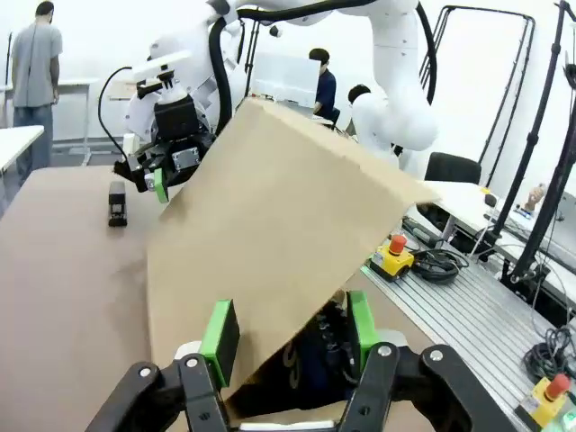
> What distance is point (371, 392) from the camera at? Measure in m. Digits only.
0.085
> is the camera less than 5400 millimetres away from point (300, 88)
Yes.
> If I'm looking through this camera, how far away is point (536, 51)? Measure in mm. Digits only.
1648
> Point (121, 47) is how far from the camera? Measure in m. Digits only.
2.848
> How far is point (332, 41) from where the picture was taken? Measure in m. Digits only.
3.521
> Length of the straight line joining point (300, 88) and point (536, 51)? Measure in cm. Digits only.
187.4
